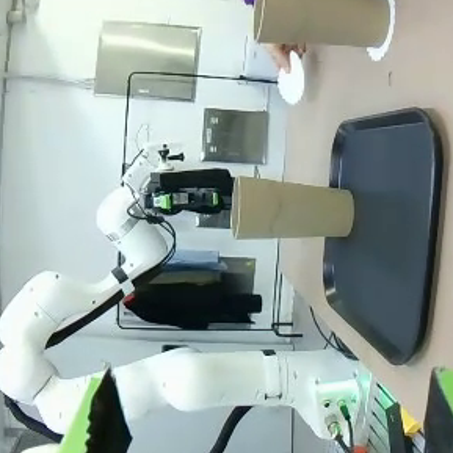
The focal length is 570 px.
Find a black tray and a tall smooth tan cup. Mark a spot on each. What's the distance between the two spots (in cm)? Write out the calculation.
Black tray: at (387, 160), depth ≈ 63.9 cm
Tall smooth tan cup: at (268, 207), depth ≈ 72.2 cm
Gap in the image plane ≈ 14.6 cm
Depth gap = 72.2 - 63.9 = 8.3 cm
Total distance = sqrt(gap in the image plane^2 + depth gap^2) = sqrt(14.6^2 + 8.3^2) = 16.8 cm
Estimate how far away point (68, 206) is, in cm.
420.1
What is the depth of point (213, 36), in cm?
434.1
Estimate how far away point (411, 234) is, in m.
0.565
